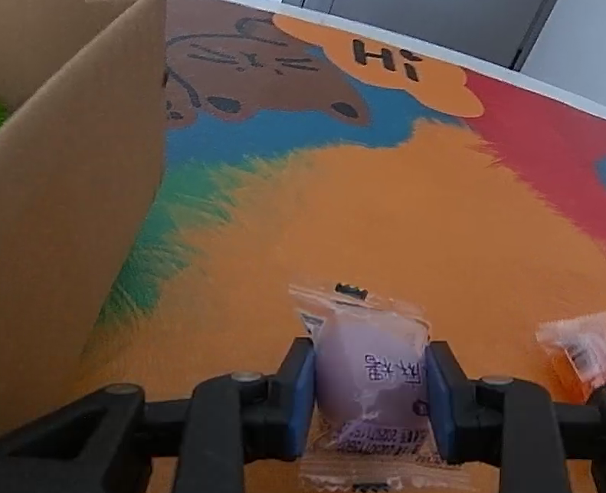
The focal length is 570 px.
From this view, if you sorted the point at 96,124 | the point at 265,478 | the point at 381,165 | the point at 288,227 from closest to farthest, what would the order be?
the point at 96,124, the point at 265,478, the point at 288,227, the point at 381,165

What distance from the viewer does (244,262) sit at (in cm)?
23.0

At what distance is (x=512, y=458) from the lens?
0.07 metres

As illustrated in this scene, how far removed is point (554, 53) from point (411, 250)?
1.70 meters

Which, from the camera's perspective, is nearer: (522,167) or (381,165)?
(381,165)

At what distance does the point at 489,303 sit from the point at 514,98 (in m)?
0.23

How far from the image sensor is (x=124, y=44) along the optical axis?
0.448 ft

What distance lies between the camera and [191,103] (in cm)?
29.9

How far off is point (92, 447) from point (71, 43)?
13.8 centimetres

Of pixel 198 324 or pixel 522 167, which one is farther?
pixel 522 167

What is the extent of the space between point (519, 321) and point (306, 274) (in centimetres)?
9.9

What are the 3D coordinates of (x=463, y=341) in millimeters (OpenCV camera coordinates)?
(66, 40, 229)

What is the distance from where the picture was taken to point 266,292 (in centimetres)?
22.2

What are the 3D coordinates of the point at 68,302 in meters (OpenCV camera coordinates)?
(-0.061, 0.015, 0.139)

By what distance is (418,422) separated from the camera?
0.14 meters

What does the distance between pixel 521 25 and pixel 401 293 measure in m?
1.87

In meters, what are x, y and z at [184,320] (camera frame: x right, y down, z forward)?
(-0.043, 0.027, 0.204)

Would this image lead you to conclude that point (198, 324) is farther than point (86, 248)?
Yes

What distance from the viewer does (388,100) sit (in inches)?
13.97

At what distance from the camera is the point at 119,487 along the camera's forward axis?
0.257ft

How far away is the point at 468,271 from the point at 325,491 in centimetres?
13.7

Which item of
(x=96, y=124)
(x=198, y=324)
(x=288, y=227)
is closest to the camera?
(x=96, y=124)

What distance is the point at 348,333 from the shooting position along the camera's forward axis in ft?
0.48
